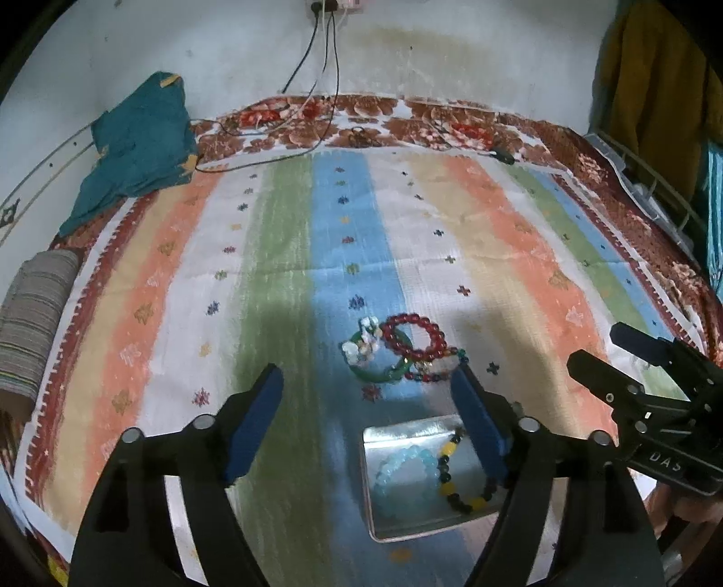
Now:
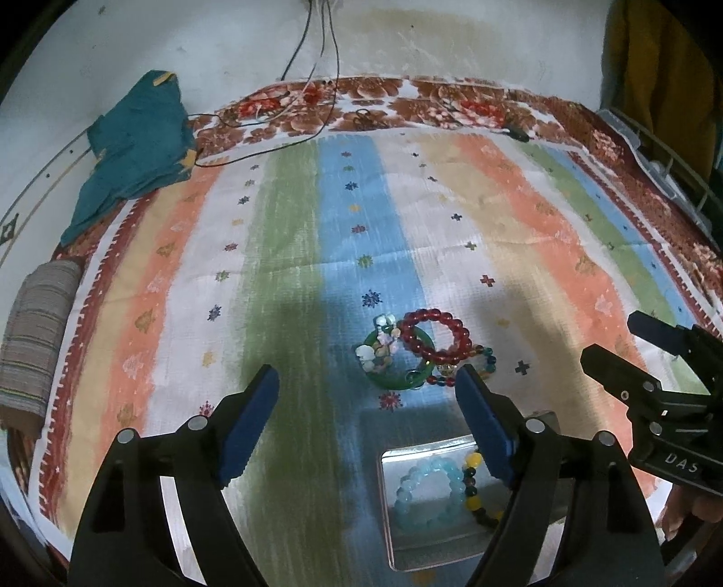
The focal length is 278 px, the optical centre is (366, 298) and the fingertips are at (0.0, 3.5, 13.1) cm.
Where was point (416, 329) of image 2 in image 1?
[397, 331]
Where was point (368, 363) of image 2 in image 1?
[352, 358]
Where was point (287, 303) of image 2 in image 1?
[280, 303]
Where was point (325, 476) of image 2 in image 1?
[310, 458]
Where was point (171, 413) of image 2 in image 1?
[167, 399]
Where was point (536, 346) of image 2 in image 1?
[506, 349]
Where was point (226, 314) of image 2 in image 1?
[223, 310]
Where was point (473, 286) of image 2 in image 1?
[450, 295]
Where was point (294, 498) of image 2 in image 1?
[281, 481]
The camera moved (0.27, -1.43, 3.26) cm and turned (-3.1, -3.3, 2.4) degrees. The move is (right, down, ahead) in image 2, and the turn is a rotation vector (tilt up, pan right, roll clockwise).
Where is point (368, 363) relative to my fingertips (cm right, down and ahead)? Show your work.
Match in image 1: (352, 358)
Lens distortion: small
Without the rotation = (352, 358) rotated by (3.1, 3.3, -2.4) degrees = (370, 343)
Disparity in y = 343 - 363 = -20 px
Pixels from centre = 343 - 298 = 45 px
Depth = (focal length * move down - pixels from centre * move ahead) / disparity = (278 * (-1.43) - 45 * 3.26) / (-20) = (-397.54 - 146.7) / (-20) = -544.24 / (-20) = 27.2 cm
Right of the camera = (x - centre x) * depth / focal length = (368 - 366) * 27.2 / 278 = 0.2 cm
Down from the camera = (y - centre y) * depth / focal length = (363 - 298) * 27.2 / 278 = 6.4 cm
From the fingertips = (right, down, depth) - fingertips = (0.2, 6.4, 27.2) - (0.0, 3.5, 13.1) = (0.2, 2.9, 14.1) cm
Is that point where the fingertips would close? no
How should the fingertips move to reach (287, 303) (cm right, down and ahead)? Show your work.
Match in image 1: (280, 303)
Lens distortion: small
Without the rotation = (280, 303) rotated by (3.1, 3.3, -2.4) degrees = (297, 291)
Disparity in y = 291 - 303 = -12 px
Pixels from centre = 291 - 298 = -7 px
Depth = (focal length * move down - pixels from centre * move ahead) / disparity = (278 * (-1.43) - (-7) * 3.26) / (-12) = (-397.54 - (-22.82)) / (-12) = -374.72 / (-12) = 31.2 cm
Right of the camera ≈ -9.1 cm
Down from the camera ≈ 0.6 cm
From the fingertips = (right, down, depth) - fingertips = (-9.1, 0.6, 31.2) - (0.0, 3.5, 13.1) = (-9.1, -2.9, 18.1) cm
Is that point where the fingertips would close? no
